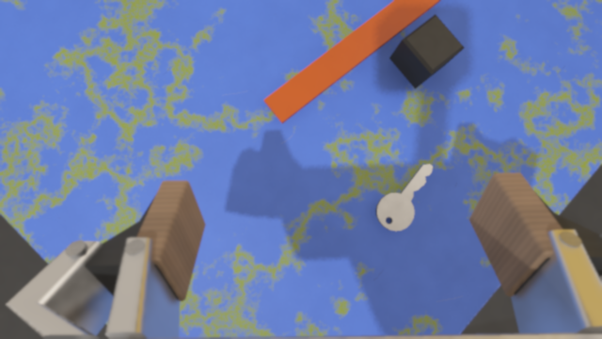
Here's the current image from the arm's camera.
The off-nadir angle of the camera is 7°.
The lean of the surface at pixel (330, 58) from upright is 90°.
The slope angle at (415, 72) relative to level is 90°.
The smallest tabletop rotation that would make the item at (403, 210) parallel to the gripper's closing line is 41°.
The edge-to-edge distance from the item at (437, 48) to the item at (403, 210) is 4.5cm.
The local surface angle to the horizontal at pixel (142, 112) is 0°.
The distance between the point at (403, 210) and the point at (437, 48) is 8.8cm.
